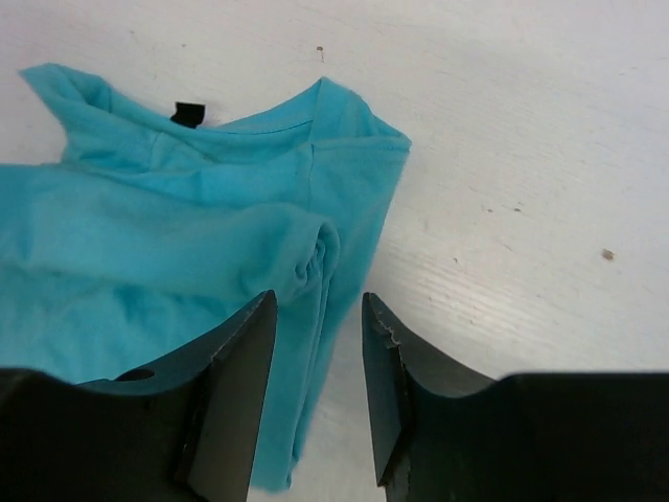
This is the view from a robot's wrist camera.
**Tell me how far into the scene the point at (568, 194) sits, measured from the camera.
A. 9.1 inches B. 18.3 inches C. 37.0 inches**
A

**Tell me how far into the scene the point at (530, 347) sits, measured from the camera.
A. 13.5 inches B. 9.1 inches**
B

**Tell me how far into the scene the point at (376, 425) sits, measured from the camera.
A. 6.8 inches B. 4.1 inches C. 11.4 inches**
B

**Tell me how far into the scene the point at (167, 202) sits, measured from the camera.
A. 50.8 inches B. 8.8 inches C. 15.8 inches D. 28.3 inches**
B

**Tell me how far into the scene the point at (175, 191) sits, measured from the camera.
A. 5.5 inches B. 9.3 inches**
B

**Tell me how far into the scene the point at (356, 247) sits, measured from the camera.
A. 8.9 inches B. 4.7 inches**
A

